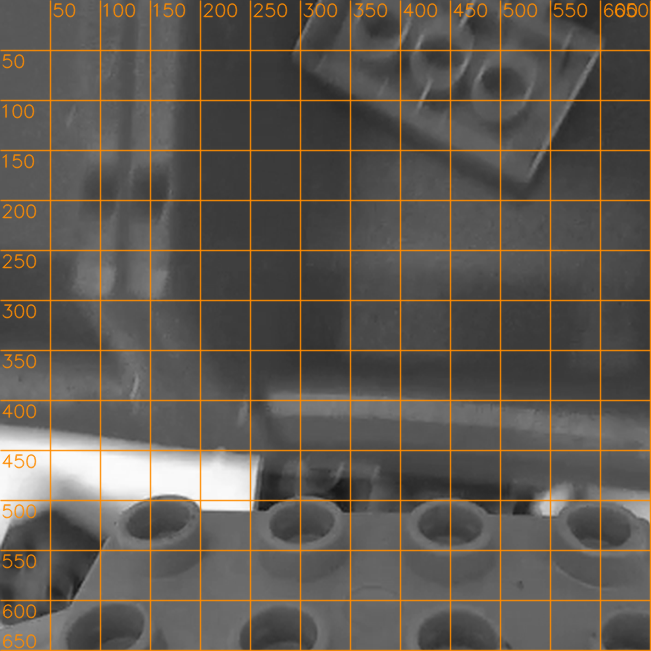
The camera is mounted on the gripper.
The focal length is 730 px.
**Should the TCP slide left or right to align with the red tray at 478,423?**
right

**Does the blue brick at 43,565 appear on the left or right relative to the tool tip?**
left

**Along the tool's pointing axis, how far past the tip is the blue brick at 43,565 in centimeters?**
8.9

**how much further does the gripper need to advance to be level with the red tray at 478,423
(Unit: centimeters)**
6.5

